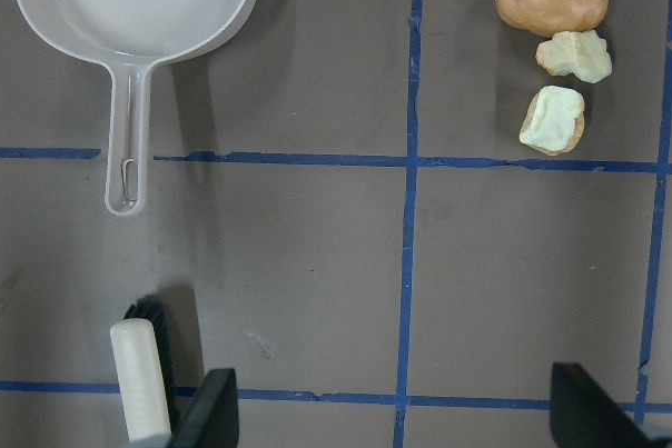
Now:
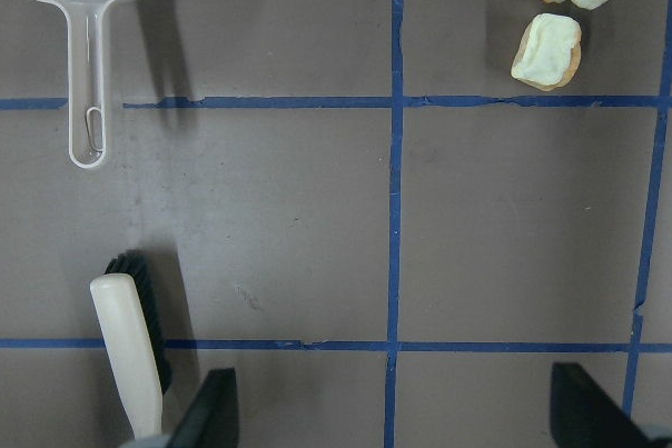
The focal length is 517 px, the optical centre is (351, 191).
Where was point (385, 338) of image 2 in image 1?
[394, 391]
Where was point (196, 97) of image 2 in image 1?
[222, 152]
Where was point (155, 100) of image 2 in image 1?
[183, 154]
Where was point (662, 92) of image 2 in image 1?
[660, 160]
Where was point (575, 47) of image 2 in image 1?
[579, 116]
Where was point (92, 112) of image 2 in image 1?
[129, 164]
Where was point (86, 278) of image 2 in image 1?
[104, 323]
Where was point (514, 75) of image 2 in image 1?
[522, 140]
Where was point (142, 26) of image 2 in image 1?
[177, 85]
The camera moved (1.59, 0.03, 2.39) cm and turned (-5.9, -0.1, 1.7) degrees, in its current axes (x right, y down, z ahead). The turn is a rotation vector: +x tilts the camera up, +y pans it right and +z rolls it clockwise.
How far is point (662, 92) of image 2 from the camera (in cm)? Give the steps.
In image 1: (660, 160)
Lens distortion: small
With the camera's turn undone = (660, 160) rotated by (5.9, 0.1, -1.7) degrees = (663, 97)
Parallax in y = 97 - 92 = 5 px, too small to triangulate
Depth ≈ 45.7 cm
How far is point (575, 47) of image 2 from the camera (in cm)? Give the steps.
In image 1: (579, 116)
Lens distortion: small
With the camera's turn undone = (579, 116) rotated by (5.9, 0.1, -1.7) degrees = (582, 54)
Parallax in x = 582 - 575 = 7 px, too small to triangulate
Depth ≈ 41.6 cm
